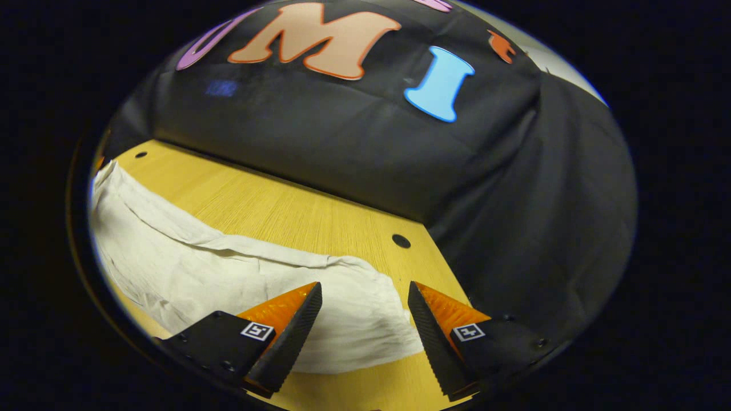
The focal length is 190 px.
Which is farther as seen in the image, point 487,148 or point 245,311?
point 487,148

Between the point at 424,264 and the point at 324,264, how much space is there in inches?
10.73

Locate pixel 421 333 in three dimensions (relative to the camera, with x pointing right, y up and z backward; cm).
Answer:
(3.6, -9.2, -9.1)

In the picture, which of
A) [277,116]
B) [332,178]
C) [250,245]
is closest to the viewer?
[250,245]

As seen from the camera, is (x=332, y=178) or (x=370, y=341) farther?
(x=332, y=178)

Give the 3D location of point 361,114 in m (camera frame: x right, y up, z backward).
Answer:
(-0.012, 0.267, -0.394)

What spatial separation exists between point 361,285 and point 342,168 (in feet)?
1.145

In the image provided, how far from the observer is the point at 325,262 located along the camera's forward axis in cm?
23.4

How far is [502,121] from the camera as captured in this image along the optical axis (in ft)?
1.582

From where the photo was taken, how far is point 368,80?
1.111 feet

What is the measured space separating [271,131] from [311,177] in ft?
0.595

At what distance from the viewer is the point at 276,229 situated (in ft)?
0.967

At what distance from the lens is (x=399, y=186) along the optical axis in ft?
1.816

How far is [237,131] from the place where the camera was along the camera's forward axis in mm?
355

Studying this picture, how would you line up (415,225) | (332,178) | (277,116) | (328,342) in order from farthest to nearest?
(415,225) > (332,178) > (277,116) > (328,342)

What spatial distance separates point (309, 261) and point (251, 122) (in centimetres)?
41.9

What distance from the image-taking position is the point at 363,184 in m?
0.520

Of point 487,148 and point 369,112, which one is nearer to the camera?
point 369,112

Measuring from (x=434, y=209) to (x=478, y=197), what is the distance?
231mm

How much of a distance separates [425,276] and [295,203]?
34.4 centimetres

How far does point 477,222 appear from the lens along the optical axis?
727 millimetres

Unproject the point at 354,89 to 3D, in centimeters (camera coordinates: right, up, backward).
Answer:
(-2.9, 33.0, -35.1)

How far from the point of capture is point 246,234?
24.5 centimetres
